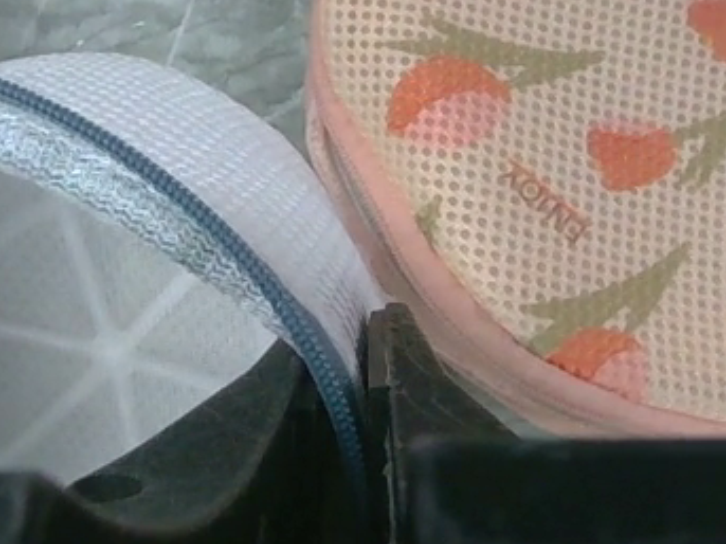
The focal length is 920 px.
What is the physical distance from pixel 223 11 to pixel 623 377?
0.143m

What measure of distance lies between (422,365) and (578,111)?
0.378 feet

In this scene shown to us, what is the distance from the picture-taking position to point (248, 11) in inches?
9.78

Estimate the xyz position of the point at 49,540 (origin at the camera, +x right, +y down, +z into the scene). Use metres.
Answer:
(-0.012, 0.010, 0.036)

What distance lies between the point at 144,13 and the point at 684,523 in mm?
244

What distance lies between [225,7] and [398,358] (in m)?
0.164

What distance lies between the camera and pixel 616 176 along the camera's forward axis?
0.675ft

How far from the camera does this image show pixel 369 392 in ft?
0.348

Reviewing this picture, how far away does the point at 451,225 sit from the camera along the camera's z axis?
0.201m

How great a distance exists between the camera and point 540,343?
0.196 meters

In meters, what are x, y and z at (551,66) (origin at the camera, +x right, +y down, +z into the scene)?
(0.044, -0.048, 0.209)

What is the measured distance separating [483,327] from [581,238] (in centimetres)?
2.9

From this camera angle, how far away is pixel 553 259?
19.9cm

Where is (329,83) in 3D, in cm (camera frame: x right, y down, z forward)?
(-0.8, -4.4, 21.5)

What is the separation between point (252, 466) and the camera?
81 mm

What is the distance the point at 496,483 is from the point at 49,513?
0.055ft

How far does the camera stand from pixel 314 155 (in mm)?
230

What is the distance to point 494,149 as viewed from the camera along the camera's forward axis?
0.203 meters
